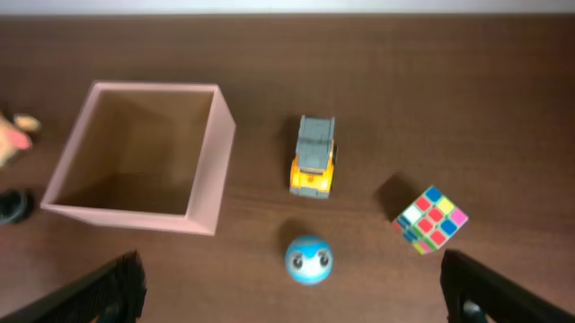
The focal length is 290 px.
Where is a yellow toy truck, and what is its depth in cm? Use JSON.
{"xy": [316, 151], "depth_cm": 37.9}
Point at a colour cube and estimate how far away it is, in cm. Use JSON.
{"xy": [432, 219], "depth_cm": 34.9}
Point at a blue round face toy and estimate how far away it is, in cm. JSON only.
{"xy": [308, 255], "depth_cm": 34.1}
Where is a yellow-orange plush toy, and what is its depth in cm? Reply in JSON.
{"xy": [16, 129], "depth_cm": 46.0}
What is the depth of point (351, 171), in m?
0.444
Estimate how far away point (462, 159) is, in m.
0.439
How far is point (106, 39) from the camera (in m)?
0.615
